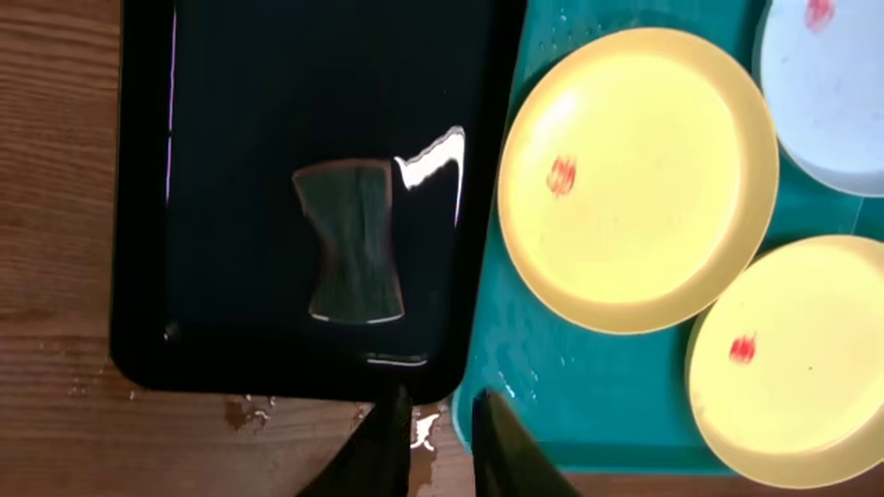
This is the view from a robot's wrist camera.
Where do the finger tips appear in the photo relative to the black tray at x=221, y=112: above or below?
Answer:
below
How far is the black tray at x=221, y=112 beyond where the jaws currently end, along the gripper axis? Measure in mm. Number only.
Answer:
185
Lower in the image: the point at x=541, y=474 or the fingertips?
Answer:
the point at x=541, y=474
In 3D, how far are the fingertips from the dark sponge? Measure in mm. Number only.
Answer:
166
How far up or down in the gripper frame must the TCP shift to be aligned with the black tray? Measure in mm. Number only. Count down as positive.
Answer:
-32
